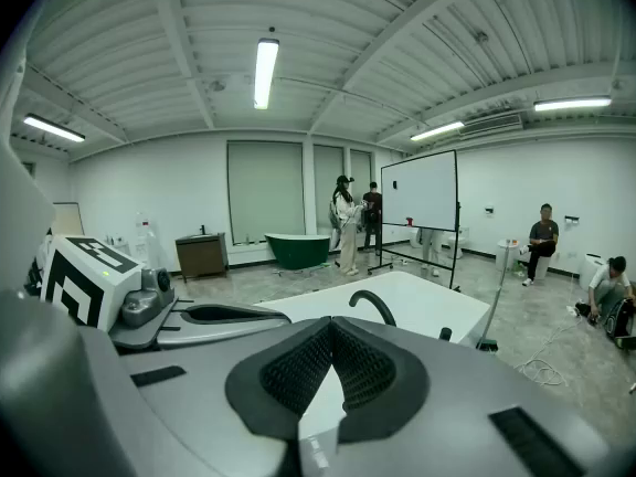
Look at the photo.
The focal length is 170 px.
Comparing the whiteboard and the green tub, the more distant object is the green tub.
The true length of the green tub, not its pixel size, is 1.31m.
The green tub at (298, 246) and the whiteboard at (419, 192) are 2.50m apart.
